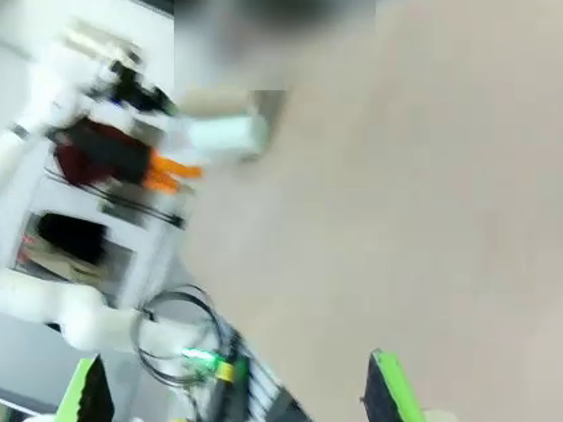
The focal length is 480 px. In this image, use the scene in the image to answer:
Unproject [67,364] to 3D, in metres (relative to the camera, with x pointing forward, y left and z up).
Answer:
(4.072, 2.009, -1.450)

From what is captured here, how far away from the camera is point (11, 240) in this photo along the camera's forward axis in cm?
387.5

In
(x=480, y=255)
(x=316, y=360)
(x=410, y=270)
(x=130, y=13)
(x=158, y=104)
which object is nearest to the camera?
(x=480, y=255)

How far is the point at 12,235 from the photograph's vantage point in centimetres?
387.5

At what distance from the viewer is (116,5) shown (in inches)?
161.31

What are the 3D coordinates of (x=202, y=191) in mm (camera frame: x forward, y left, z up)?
(1274, 210, 52)

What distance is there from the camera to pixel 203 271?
1.039 m

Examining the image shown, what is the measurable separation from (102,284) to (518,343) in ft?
14.402

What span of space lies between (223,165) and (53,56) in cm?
49.2

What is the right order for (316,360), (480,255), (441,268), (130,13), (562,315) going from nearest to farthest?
(562,315) → (480,255) → (441,268) → (316,360) → (130,13)

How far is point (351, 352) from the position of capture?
20.45 inches

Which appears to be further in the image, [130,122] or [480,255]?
[130,122]

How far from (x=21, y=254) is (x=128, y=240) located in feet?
3.299

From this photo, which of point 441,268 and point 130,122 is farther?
point 130,122

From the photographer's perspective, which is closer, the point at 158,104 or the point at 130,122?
the point at 158,104

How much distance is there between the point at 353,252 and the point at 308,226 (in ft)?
0.445

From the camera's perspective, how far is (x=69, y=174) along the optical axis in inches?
139.93

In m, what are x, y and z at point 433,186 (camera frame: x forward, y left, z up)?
(0.498, -0.163, 0.027)

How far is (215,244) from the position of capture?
1.030 meters

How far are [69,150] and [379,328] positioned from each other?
3579mm

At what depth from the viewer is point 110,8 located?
13.390 ft

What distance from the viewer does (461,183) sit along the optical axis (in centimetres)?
46.2

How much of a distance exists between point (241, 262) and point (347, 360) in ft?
1.300
